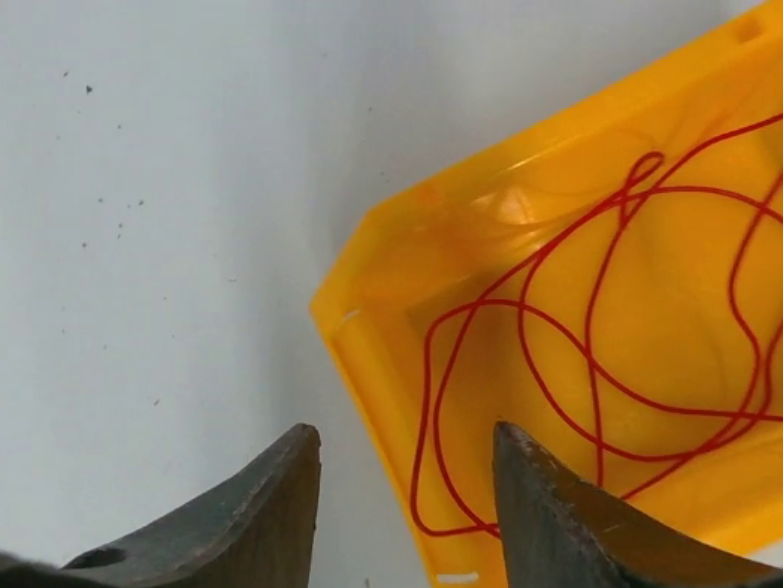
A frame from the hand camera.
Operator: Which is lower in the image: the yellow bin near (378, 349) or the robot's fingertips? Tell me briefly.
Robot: The robot's fingertips are lower in the image.
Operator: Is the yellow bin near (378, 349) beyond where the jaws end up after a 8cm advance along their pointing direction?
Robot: no
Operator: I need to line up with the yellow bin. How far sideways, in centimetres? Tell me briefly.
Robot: About 0.9cm to the left, I think.
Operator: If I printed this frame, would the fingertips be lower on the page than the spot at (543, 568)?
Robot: No.
